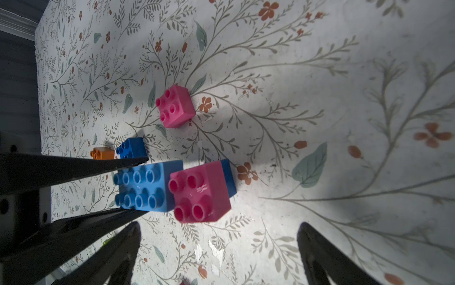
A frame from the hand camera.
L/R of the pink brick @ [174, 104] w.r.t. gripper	left
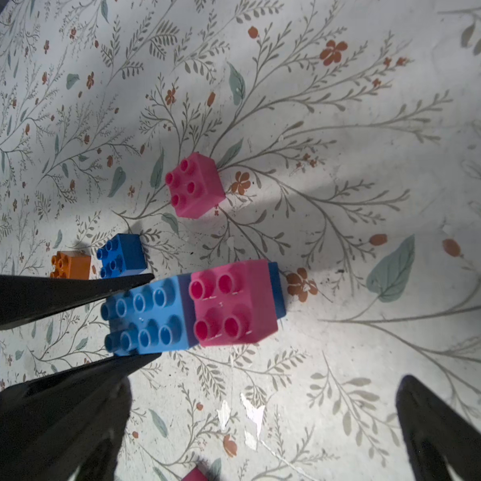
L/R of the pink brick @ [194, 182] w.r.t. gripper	left
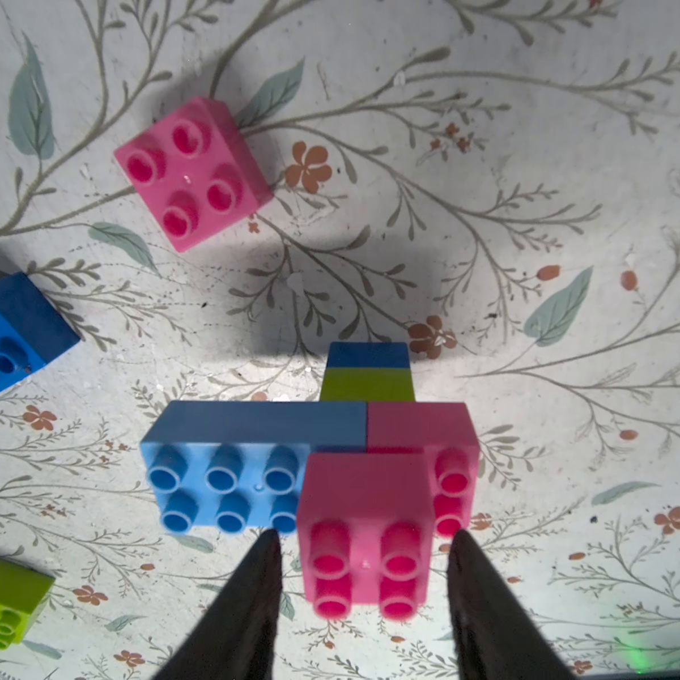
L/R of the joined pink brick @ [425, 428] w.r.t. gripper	right
